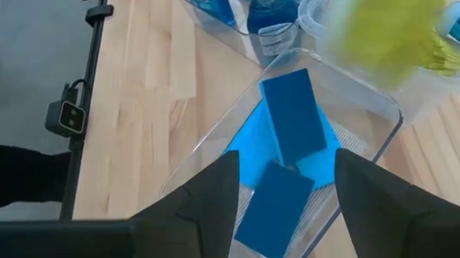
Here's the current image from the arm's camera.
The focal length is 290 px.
**how long the blue sponge @ (283,191) in real life
Measure in inches. No need to be exact. Say it as you would aloud.**
four inches

**Give me the range from the camera to the blue sponge @ (283,191). Measure in inches. No need to be exact. Say it as you would aloud.**
fourteen inches

**Verify: width of the blue sponge @ (283,191) > 5 inches? Write 1 for yes and 0 for no.**
0

